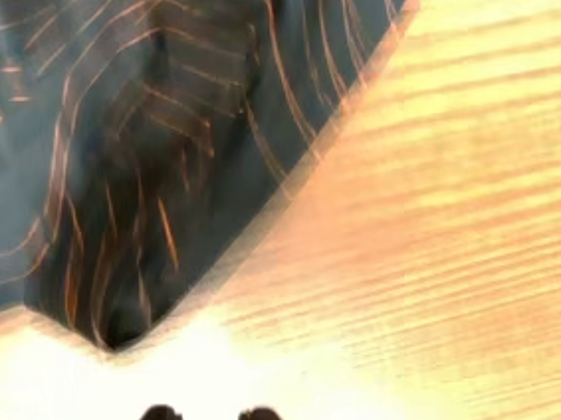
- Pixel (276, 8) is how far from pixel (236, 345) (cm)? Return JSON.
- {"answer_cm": 12}
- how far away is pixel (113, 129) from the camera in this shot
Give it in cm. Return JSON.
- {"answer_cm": 20}
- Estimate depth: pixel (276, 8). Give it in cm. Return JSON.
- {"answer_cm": 20}
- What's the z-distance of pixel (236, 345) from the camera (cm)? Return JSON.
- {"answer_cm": 24}
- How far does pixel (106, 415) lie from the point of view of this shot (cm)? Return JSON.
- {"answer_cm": 24}
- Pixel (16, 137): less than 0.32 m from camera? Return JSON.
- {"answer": true}
